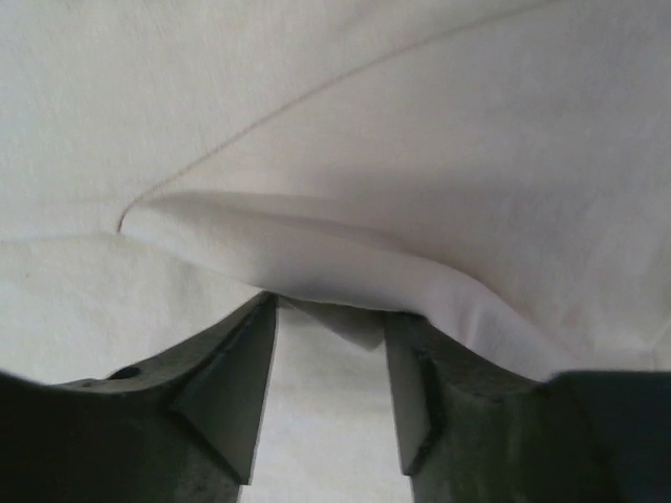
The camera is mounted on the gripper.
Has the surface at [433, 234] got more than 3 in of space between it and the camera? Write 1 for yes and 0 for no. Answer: 1
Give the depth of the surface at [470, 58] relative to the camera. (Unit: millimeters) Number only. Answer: 114
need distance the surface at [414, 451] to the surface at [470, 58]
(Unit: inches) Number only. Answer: 4.0
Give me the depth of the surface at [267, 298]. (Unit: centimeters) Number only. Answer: 13.3
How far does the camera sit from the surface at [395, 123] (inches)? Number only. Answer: 4.9
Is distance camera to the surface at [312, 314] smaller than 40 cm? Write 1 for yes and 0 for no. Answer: 1
